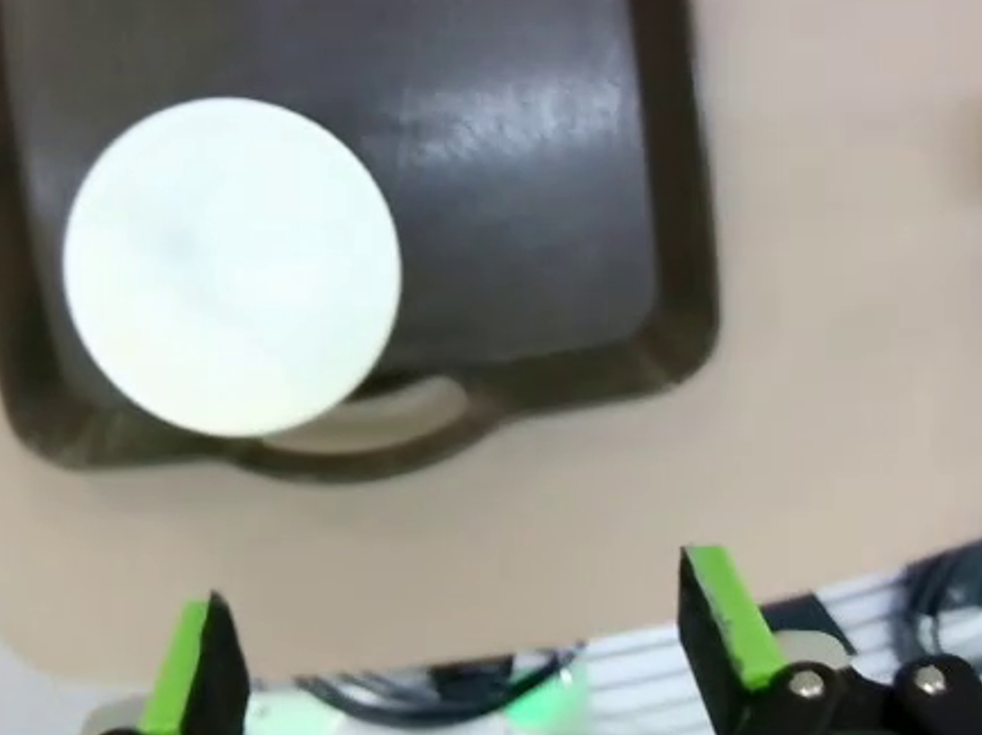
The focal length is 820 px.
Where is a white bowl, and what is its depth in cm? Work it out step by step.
Location: (234, 271)
Opposite edges: (231, 98), (231, 436)
Size in pixels = 436 − 98 = 338 px
Real size ≈ 10.7 cm
Distance from the camera = focal length × real size ÷ size in pixels = 820 × 10.7 ÷ 338 = 26.0 cm
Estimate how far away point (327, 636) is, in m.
0.343
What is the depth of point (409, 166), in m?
0.305
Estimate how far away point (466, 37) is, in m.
0.296
